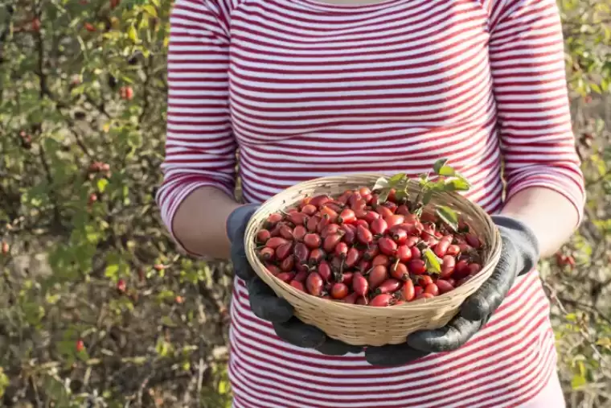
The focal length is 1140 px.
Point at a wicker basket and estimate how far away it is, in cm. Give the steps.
Position in the image: (370, 316)
Endpoints: (247, 256), (478, 285)
Span in the image = √((478 - 247)² + (285 - 256)²) = 233 px
True span ≈ 22.3 cm
Distance from the camera = focal length × true span / span in the image = 1140 × 22.3 / 233 = 109.1 cm
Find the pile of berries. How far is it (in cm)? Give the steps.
Position in the image: (370, 247)
Endpoints: (257, 244), (482, 252)
Span in the image = √((482 - 257)² + (252 - 244)²) = 225 px
True span ≈ 22.4 cm
Distance from the camera = focal length × true span / span in the image = 1140 × 22.4 / 225 = 113.5 cm
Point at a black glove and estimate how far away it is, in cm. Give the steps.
Position in the image: (474, 304)
Endpoints: (371, 364), (535, 238)
Span in the image = √((535 - 371)² + (364 - 238)²) = 207 px
True span ≈ 20.2 cm
Distance from the camera = focal length × true span / span in the image = 1140 × 20.2 / 207 = 111.2 cm
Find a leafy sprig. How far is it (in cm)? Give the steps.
Position in the image: (424, 197)
Endpoints: (418, 176), (440, 270)
Span in the image = √((440 - 418)² + (270 - 176)²) = 97 px
True span ≈ 9.9 cm
Distance from the camera = focal length × true span / span in the image = 1140 × 9.9 / 97 = 116.4 cm
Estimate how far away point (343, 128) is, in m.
1.227
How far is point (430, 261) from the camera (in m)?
1.104
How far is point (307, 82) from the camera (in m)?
1.210
